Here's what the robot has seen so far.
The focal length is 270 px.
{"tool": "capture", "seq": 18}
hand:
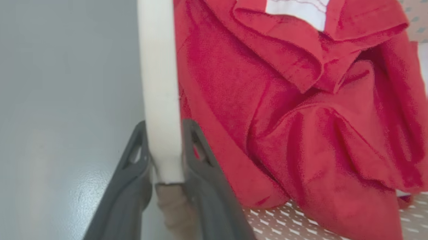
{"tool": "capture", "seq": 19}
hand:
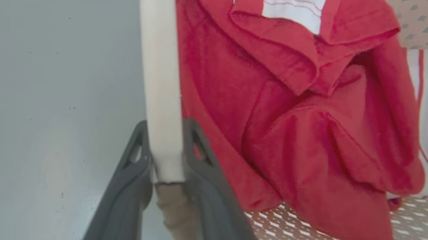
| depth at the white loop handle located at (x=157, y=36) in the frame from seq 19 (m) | 0.071 |
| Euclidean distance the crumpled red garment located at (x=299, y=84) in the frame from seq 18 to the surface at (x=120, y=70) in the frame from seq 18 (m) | 0.133 |
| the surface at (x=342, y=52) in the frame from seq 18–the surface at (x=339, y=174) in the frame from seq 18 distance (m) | 0.074 |
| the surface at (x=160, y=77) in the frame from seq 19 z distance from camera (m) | 0.074 |
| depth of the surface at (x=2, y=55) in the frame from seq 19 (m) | 0.179 |
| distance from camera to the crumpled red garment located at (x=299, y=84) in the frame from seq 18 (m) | 0.176 |
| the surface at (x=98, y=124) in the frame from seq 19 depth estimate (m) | 0.200 |
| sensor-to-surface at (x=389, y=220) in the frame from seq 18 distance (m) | 0.168 |
